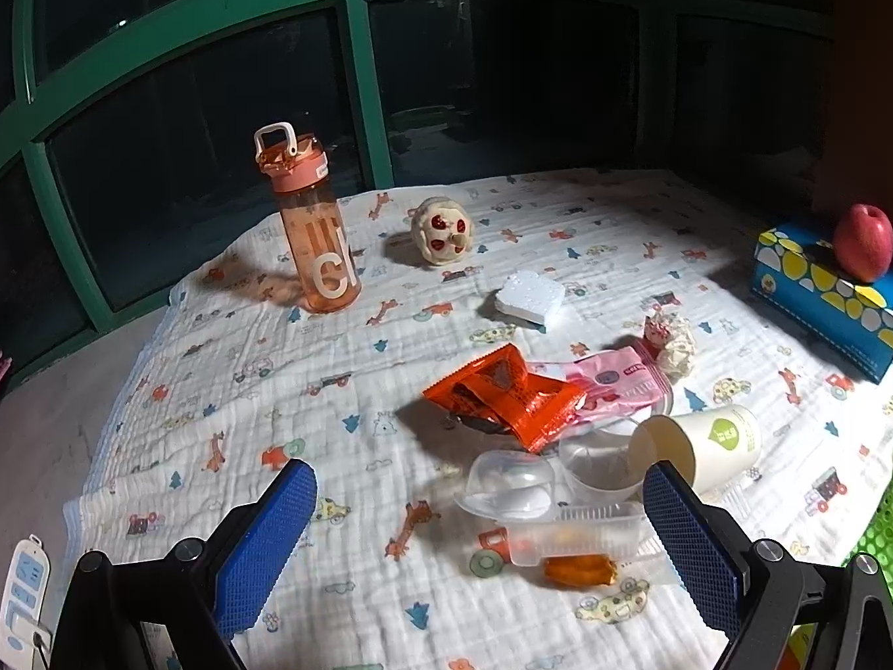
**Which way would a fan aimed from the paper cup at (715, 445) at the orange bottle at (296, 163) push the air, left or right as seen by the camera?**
left

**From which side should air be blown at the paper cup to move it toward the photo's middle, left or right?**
right

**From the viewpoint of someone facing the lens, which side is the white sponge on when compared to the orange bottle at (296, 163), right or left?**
left

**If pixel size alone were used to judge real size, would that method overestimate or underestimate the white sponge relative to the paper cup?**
underestimate

